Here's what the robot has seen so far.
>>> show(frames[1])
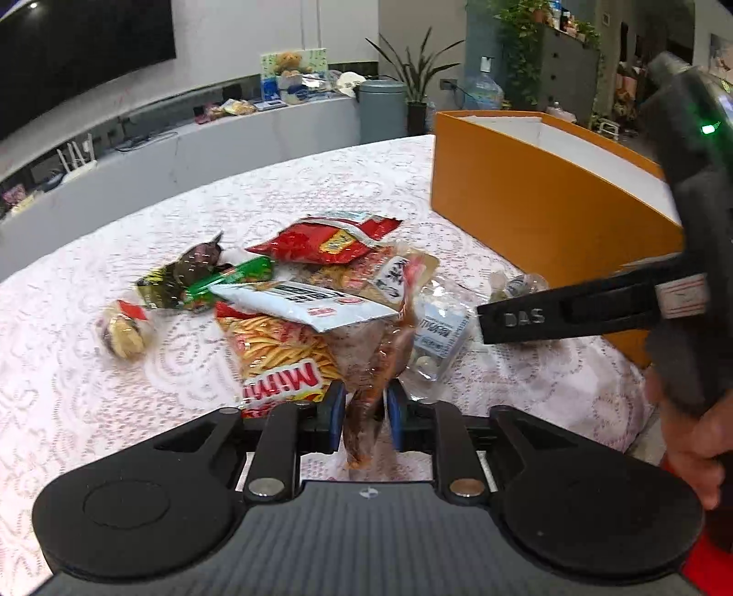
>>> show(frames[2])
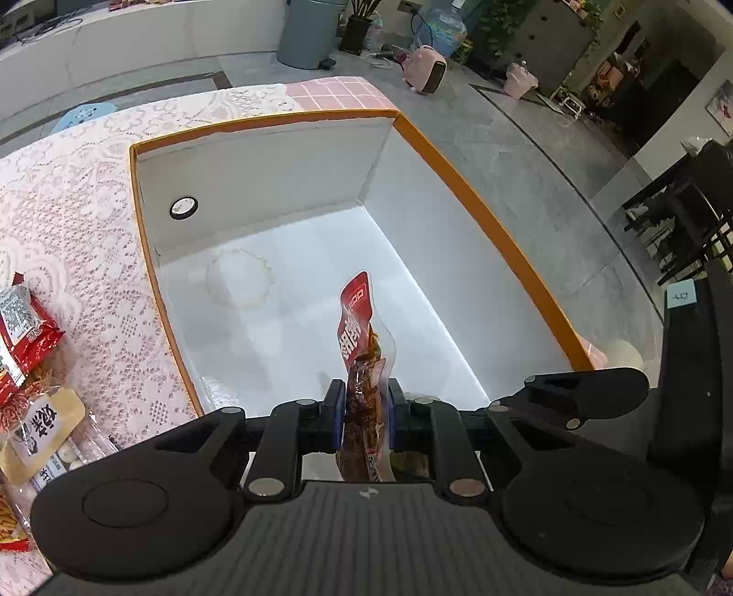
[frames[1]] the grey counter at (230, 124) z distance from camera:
1.34 m
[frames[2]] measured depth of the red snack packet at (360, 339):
0.14 m
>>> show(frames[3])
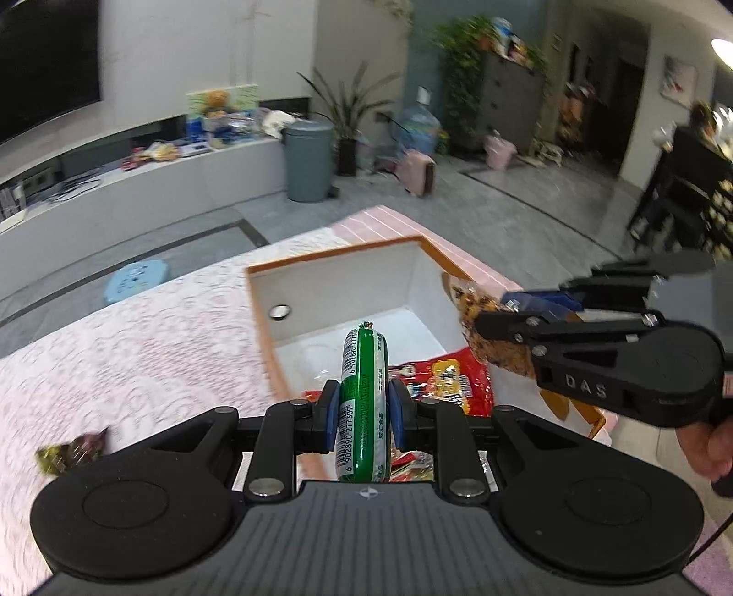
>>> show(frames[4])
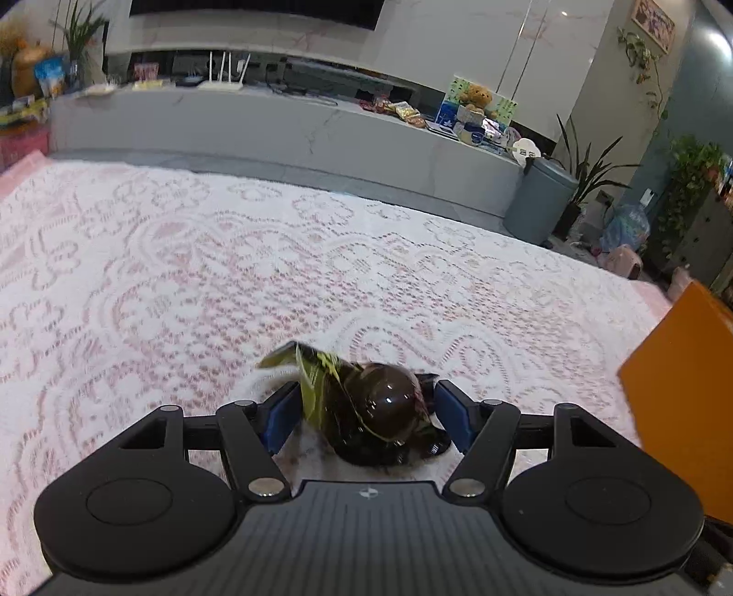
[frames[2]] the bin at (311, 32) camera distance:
1.08 m
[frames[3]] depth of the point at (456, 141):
2.47 m
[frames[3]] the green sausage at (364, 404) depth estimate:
0.12 m
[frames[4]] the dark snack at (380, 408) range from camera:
0.13 m
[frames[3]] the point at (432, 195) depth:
1.86 m
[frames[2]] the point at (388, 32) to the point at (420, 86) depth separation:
0.23 m
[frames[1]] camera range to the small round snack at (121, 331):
0.21 m
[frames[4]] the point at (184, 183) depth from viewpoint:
0.30 m
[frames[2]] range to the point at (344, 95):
0.45 m
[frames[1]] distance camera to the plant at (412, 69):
1.69 m
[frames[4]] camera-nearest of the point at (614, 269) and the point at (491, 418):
the point at (491, 418)
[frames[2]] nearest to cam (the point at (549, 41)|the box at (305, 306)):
the box at (305, 306)
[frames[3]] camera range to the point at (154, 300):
0.44 m
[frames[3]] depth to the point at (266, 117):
1.53 m
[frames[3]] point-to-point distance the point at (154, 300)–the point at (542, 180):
2.87 m
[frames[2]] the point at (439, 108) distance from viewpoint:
1.43 m
